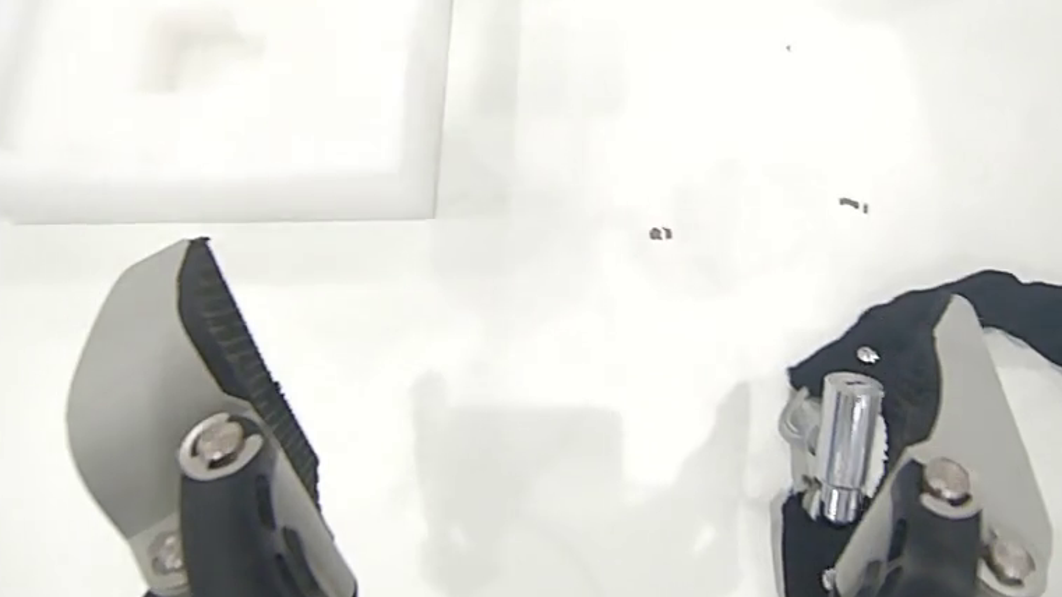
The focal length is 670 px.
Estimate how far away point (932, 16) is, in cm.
29.8
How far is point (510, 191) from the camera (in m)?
0.287
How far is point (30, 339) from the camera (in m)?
0.280
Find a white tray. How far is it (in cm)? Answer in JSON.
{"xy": [214, 29], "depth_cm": 28.1}
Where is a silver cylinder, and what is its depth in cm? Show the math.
Pixel: (853, 398)
Endpoints: (835, 523), (854, 374)
Size in the image = √((854 - 835)² + (523 - 374)²) = 150 px
True size ≈ 5.0 cm
Depth = focal length × true size / size in the image = 670 × 5.0 / 150 = 22.3 cm
